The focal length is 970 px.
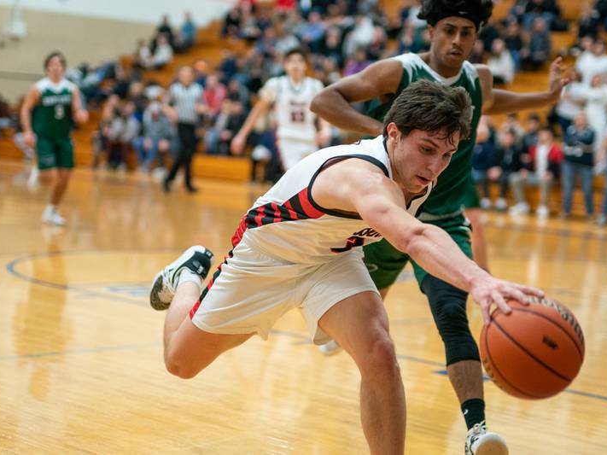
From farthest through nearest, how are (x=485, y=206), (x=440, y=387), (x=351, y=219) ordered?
(x=485, y=206) → (x=440, y=387) → (x=351, y=219)

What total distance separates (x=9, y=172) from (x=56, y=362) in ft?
56.0

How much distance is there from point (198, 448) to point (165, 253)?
589 cm

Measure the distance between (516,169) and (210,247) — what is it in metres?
8.71

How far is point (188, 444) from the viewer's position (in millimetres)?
4003

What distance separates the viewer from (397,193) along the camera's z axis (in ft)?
10.1

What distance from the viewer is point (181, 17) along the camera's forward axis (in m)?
31.8

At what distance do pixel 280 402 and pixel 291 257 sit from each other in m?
1.29

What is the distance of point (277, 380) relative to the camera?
5179 mm

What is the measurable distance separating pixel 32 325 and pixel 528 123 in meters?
14.0

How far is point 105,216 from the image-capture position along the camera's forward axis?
13096 millimetres

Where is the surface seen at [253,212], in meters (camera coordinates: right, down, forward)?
(-0.20, -0.06, 3.79)

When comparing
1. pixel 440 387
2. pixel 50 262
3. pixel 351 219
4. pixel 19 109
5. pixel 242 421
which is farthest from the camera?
pixel 19 109

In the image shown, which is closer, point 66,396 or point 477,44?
point 66,396

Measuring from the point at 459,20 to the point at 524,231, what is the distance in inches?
396

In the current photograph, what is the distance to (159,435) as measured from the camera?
4100mm

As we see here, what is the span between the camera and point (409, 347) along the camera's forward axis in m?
6.19

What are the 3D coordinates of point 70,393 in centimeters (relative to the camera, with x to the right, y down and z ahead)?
(-111, 79, 465)

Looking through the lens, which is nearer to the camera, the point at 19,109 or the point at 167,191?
the point at 167,191

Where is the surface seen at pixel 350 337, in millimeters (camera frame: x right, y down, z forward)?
(168, 395, 3496)

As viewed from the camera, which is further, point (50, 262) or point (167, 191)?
point (167, 191)

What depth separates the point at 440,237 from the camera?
2854 mm

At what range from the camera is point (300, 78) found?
37.7 ft
